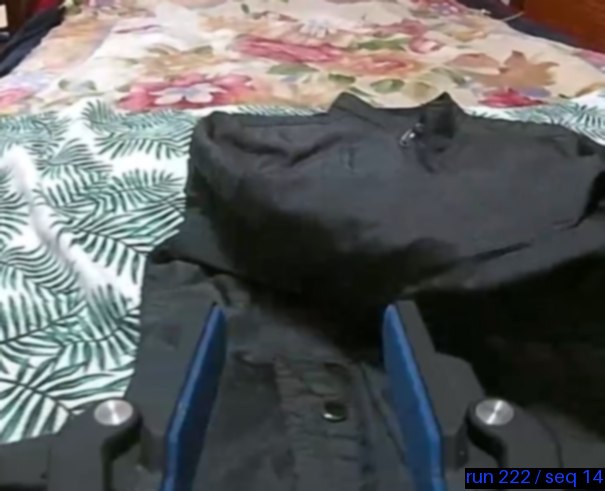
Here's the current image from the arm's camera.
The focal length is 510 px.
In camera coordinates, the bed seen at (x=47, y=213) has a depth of forty centimetres.
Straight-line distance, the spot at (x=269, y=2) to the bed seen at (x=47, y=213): one hundred twenty-one centimetres.
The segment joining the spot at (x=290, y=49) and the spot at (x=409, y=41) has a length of thirty centimetres.
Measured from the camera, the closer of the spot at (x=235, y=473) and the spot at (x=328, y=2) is the spot at (x=235, y=473).
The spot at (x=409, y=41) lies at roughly one hundred nine centimetres from the camera.
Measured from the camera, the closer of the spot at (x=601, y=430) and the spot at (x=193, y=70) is the spot at (x=601, y=430).
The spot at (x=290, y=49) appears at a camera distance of one hundred centimetres.
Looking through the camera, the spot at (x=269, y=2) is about one hundred thirty-nine centimetres away.
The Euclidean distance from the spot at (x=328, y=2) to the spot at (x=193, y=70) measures seventy-five centimetres.
